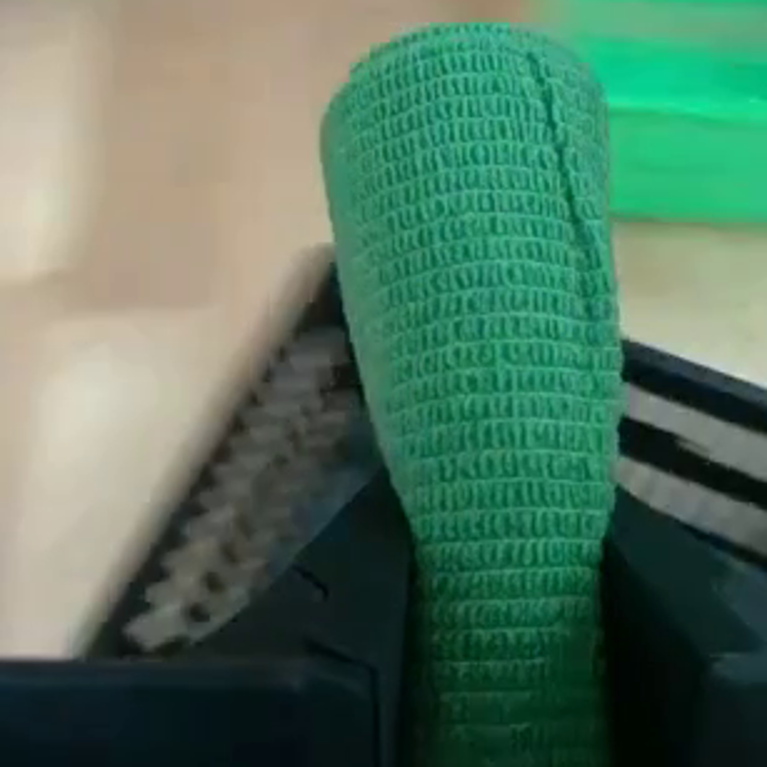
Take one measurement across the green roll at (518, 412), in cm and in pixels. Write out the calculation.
Actual span ≈ 2.7 cm
Endpoints: (374, 421), (621, 406)
Span in the image = √((621 − 374)² + (421 − 406)²) = 247 px
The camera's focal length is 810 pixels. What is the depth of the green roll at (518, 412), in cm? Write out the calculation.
Distance = focal length × actual span / span in the image = 810 × 2.7 / 247 = 8.9 cm
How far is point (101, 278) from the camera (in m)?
0.238
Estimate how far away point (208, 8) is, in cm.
30.8
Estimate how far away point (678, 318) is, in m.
0.247
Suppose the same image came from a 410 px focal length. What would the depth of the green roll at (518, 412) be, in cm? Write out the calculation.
Distance = focal length × actual span / span in the image = 410 × 2.7 / 247 = 4.5 cm
